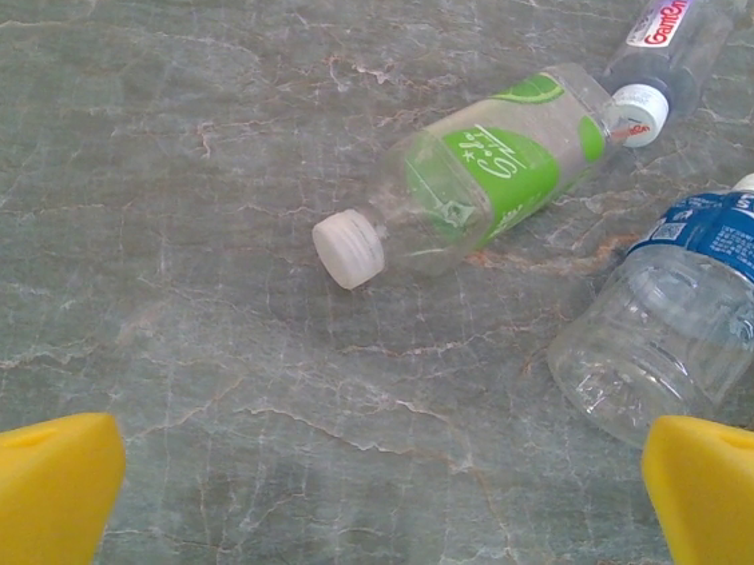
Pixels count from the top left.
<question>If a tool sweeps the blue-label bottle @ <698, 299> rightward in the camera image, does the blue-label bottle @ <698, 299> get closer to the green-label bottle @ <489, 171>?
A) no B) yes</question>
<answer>A)</answer>
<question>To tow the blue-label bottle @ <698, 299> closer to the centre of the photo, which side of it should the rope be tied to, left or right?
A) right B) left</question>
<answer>B)</answer>
